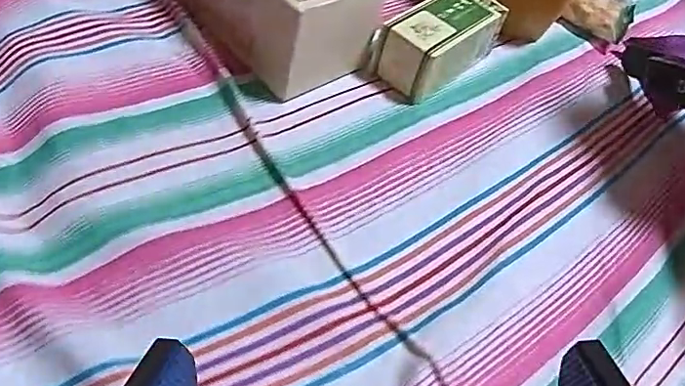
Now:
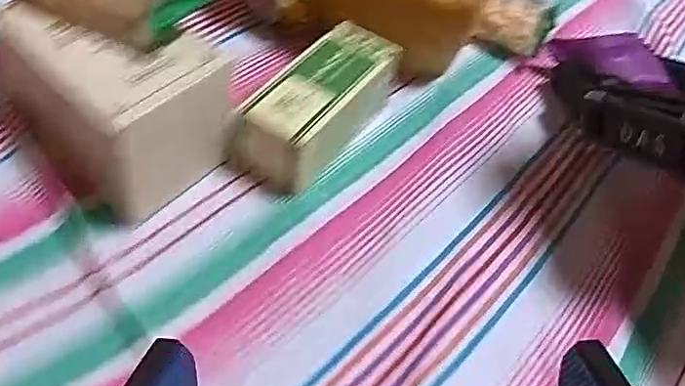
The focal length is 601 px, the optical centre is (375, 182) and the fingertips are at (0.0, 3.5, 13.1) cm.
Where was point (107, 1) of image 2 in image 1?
out of view
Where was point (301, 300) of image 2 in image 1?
[413, 177]
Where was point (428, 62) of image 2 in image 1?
[526, 28]
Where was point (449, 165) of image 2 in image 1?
[536, 106]
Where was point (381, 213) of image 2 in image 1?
[480, 129]
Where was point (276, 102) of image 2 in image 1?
[412, 26]
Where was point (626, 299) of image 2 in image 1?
[667, 230]
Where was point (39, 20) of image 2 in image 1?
out of view
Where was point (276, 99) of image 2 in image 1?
[412, 23]
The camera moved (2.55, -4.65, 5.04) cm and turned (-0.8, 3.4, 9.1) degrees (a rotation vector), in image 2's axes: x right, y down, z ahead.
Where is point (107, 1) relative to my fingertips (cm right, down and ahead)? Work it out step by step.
Same point in image 1: out of view, so can't triangulate
Estimated depth ≈ 18.5 cm
Right of the camera ≈ -9.2 cm
Down from the camera ≈ -6.2 cm
Offset = (right, down, depth) - fingertips = (-9.2, -6.2, 18.5) - (0.0, 3.5, 13.1) = (-9.2, -9.7, 5.4) cm
Between the fingers? no
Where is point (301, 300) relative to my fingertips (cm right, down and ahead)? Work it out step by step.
Same point in image 1: (413, 177)
Lens distortion: small
Corrected for the turn = (413, 177) rotated by (0.8, -3.4, -9.1) degrees = (376, 166)
Disparity in y = 166 - 300 = -134 px
Pixels from centre = 166 - 182 = -16 px
Depth = (focal length · move down - pixels from centre · move ahead) / disparity = (601 · (-4.65) - (-16) · 5.04) / (-134) = (-2794.65 - (-80.64)) / (-134) = -2714.01 / (-134) = 20.3 cm
Right of the camera = (x - centre x) · depth / focal length = (301 - 375) · 20.3 / 601 = -2.5 cm
Down from the camera = (y - centre y) · depth / focal length = (300 - 182) · 20.3 / 601 = 4.0 cm
Offset = (right, down, depth) - fingertips = (-2.5, 4.0, 20.3) - (0.0, 3.5, 13.1) = (-2.5, 0.5, 7.2) cm
Between the fingers? no
